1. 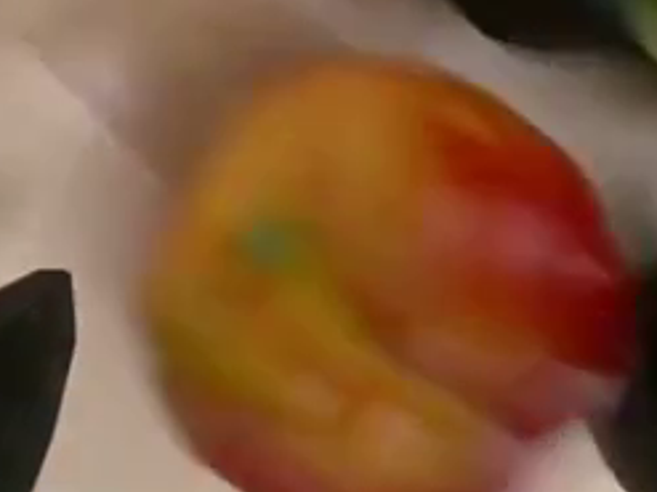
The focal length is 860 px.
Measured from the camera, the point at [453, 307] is 0.10 metres away.
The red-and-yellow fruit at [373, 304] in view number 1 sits 0.10 metres from the camera.
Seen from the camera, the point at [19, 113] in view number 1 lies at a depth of 0.12 metres.
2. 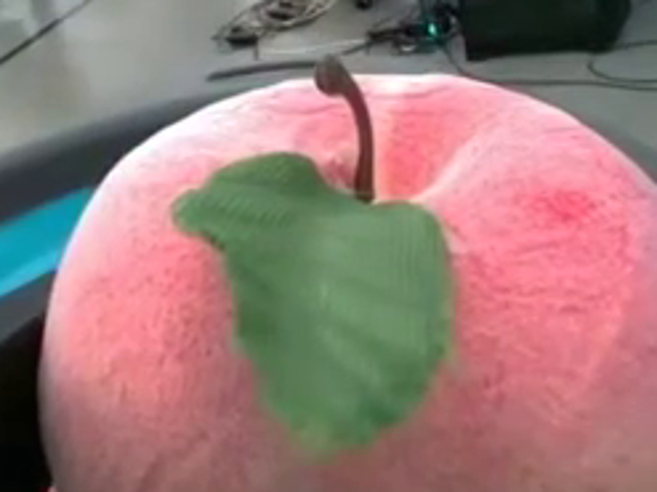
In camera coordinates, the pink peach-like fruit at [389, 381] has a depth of 0.07 metres.
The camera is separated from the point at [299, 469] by 0.07 metres.
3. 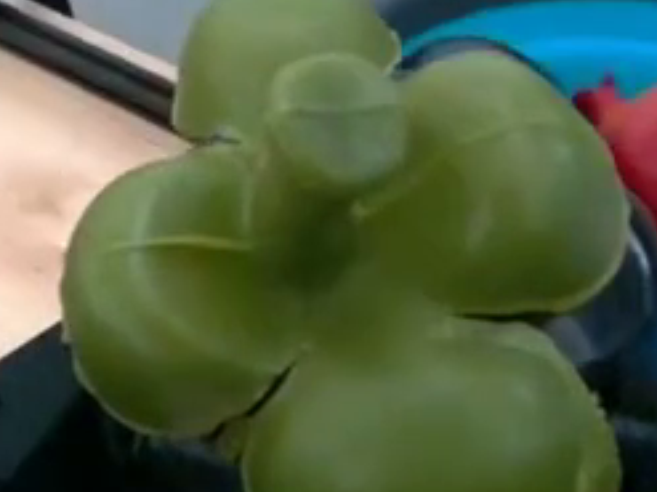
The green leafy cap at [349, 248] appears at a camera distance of 0.07 metres.
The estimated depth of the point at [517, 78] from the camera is 0.07 metres.
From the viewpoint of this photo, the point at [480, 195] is 0.06 metres away.
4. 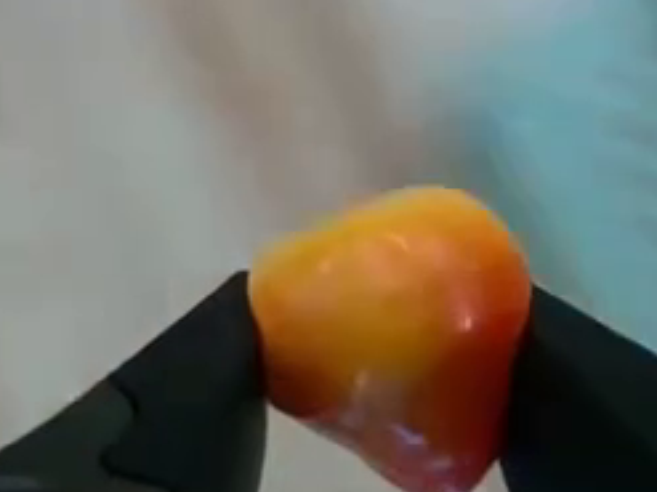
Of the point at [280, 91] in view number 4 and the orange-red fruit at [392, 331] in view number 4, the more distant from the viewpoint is the point at [280, 91] in view number 4.
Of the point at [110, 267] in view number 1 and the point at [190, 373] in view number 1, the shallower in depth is the point at [190, 373] in view number 1.
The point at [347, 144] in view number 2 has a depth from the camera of 0.08 metres.
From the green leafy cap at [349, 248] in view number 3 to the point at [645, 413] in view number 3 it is 0.03 metres.
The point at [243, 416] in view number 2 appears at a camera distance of 0.07 metres.
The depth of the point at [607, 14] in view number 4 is 0.35 metres.
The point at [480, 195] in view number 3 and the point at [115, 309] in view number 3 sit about 0.03 metres from each other.
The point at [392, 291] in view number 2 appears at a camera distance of 0.07 metres.
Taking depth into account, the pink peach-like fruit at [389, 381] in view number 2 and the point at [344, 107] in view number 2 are 0.03 metres apart.
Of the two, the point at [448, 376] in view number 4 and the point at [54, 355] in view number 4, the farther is the point at [54, 355] in view number 4.
